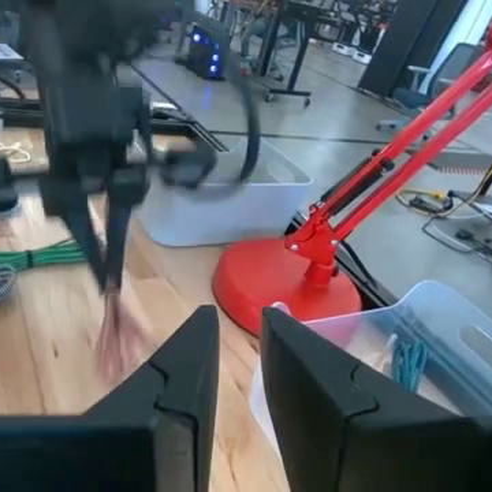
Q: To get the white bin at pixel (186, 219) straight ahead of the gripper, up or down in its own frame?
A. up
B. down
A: B. down
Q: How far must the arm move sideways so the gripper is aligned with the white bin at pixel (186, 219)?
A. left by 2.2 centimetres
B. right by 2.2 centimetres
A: A. left by 2.2 centimetres
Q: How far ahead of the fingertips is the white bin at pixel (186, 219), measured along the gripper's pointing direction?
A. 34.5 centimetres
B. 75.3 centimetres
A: A. 34.5 centimetres
